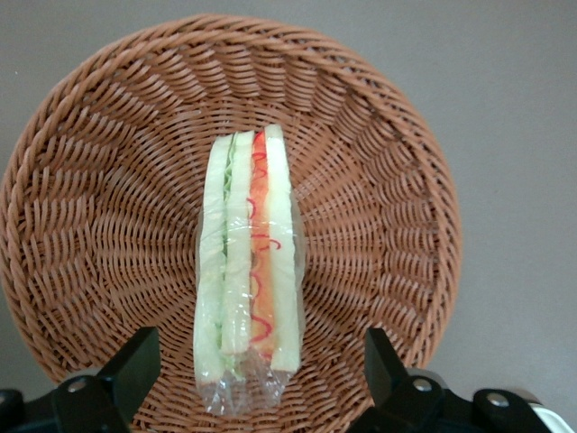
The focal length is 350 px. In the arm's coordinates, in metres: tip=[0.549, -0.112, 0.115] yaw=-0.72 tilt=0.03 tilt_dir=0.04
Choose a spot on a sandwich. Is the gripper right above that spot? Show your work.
Sandwich: pixel (249, 270)
Spot straight below the gripper: (265, 333)
Error right in the picture ≈ -0.007 m
Error up in the picture ≈ 0.028 m
Picture right, in the arm's axes = (cos(yaw), sin(yaw)) = (cos(-0.72), sin(-0.72)) = (0.752, -0.659)
Picture up, in the arm's axes = (-sin(yaw), cos(yaw)) = (0.659, 0.752)
Move = error right · picture right + error up · picture up = -0.007 · (0.752, -0.659) + 0.028 · (0.659, 0.752) = (0.013, 0.026) m
Target = tip + move = (0.549, -0.112) + (0.013, 0.026) = (0.562, -0.086) m
Distance to move = √(0.013² + 0.026²) = 0.029 m
Lined up (within 0.02 m)? 0.029 ≥ 0.02, so no
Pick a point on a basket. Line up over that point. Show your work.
Basket: pixel (379, 181)
Spot straight below the gripper: (265, 333)
Error right in the picture ≈ 0.079 m
Error up in the picture ≈ 0.066 m
Picture right, in the arm's axes = (cos(yaw), sin(yaw)) = (cos(-0.72), sin(-0.72)) = (0.752, -0.659)
Picture up, in the arm's axes = (-sin(yaw), cos(yaw)) = (0.659, 0.752)
Move = error right · picture right + error up · picture up = 0.079 · (0.752, -0.659) + 0.066 · (0.659, 0.752) = (0.103, -0.002) m
Target = tip + move = (0.549, -0.112) + (0.103, -0.002) = (0.652, -0.114) m
Distance to move = √(0.103² + (-0.002)²) = 0.103 m
Lined up before the move (within 0.02 m)? 0.103 ≥ 0.02, so no
